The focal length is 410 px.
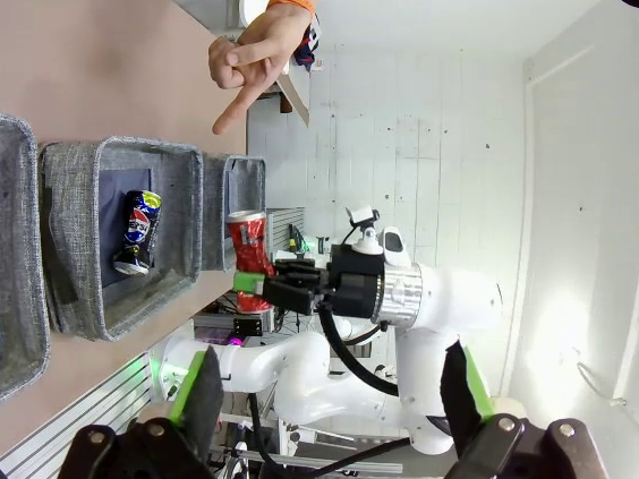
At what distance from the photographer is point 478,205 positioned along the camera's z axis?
3347 mm

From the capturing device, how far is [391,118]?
3.376 metres

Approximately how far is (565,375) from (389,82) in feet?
8.876

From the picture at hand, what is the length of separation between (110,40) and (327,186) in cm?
307.1

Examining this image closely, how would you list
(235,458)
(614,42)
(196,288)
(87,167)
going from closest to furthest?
(87,167) → (196,288) → (235,458) → (614,42)

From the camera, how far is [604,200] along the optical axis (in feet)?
6.592

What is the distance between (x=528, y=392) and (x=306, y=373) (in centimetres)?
291.6

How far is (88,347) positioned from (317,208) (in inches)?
122.49

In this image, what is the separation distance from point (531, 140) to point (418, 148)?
991 mm

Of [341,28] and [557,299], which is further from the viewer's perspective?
[341,28]

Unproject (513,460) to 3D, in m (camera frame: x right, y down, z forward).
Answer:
(0.050, 0.056, 0.087)

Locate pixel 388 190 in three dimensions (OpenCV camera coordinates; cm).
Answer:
(58.3, -41.4, 344.7)

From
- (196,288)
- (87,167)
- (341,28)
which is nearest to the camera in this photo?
(87,167)

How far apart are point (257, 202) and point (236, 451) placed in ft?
2.403

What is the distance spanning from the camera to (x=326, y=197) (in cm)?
352.0

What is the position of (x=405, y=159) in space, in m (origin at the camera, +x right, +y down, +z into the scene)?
(0.727, -0.683, 3.398)

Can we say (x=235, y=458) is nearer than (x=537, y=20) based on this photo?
Yes

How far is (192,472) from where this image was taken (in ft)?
0.261

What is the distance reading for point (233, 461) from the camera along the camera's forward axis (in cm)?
108.1

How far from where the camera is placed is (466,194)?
3353 millimetres

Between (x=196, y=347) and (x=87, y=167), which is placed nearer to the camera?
(x=87, y=167)

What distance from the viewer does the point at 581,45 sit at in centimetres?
205.8

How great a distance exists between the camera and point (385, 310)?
490mm
